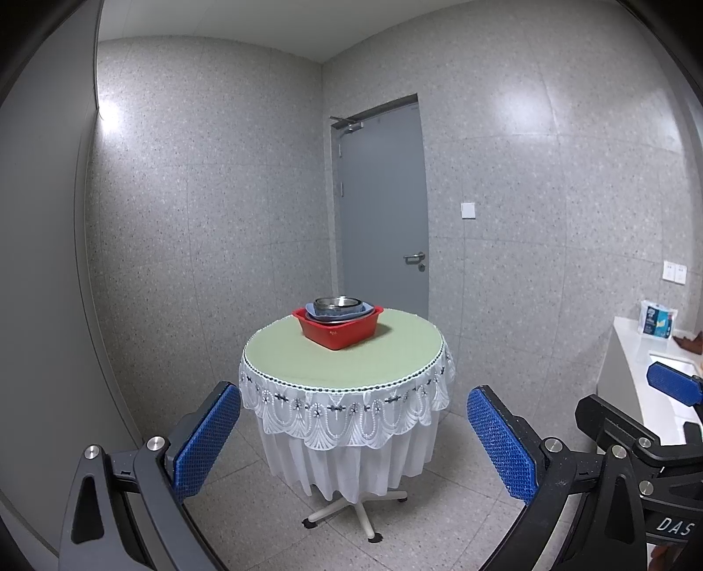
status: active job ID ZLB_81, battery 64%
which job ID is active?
The active job ID is ZLB_81.

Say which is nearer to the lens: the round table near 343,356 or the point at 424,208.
The round table near 343,356

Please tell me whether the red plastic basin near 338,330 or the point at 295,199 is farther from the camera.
The point at 295,199

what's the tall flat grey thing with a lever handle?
a door

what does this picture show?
A small grey-walled room with a cloth-covered round table holding stacked containers, a closed door behind it and a white counter to the right.

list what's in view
A round table with a cloth, a red basin with a steel bowl in it, a grey door, a white counter with a few items, wall switches and gripper fingers with blue pads.

